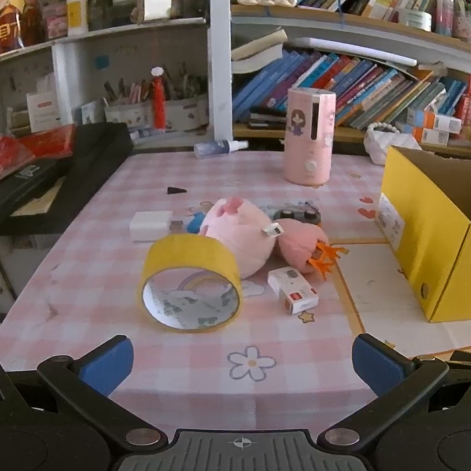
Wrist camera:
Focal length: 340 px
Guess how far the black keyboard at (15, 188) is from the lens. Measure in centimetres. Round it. Somewhere near 48 centimetres.
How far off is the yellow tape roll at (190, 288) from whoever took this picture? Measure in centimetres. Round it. Roughly 35 centimetres.
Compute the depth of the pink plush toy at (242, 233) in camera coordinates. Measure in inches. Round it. 13 inches.
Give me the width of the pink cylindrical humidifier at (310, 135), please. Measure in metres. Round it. I'd say 0.08 metres.
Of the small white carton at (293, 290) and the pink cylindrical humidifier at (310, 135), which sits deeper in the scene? The pink cylindrical humidifier, it's more distant.
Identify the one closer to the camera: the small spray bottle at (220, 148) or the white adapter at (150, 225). I'd say the white adapter.
